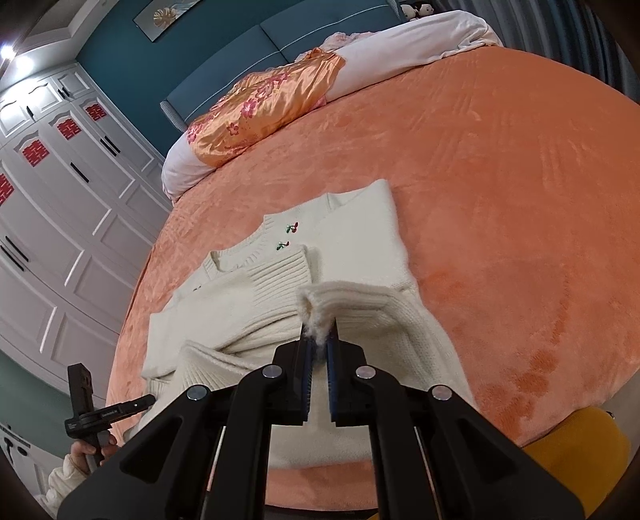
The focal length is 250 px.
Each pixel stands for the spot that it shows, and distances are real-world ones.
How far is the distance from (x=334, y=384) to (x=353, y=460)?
124 millimetres

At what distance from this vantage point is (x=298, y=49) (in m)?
1.170

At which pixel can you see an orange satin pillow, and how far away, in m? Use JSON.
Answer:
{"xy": [264, 116], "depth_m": 0.791}

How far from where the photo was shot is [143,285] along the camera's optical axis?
0.656m

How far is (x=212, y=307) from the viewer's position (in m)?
0.333

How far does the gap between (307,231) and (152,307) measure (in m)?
0.487

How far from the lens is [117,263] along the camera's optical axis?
1.108m

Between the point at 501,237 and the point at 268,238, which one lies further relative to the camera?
the point at 268,238

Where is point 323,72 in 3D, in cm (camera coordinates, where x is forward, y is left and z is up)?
(65.7, -1.2, 63.7)

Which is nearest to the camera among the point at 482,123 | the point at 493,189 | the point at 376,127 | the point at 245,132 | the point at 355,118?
the point at 493,189

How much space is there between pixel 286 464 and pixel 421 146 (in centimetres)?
44.6

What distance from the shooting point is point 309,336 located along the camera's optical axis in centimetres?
10.5

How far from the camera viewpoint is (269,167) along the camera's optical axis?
614 millimetres

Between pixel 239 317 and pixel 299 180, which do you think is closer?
pixel 239 317

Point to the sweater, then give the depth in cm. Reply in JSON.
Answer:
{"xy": [360, 248], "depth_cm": 25.3}

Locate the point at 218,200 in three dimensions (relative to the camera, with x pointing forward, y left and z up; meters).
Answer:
(0.686, 0.309, 0.180)

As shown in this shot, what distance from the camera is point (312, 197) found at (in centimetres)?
40.6

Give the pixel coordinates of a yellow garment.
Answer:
(576, 440)

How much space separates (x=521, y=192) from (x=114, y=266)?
169.9cm

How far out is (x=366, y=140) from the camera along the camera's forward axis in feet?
1.442
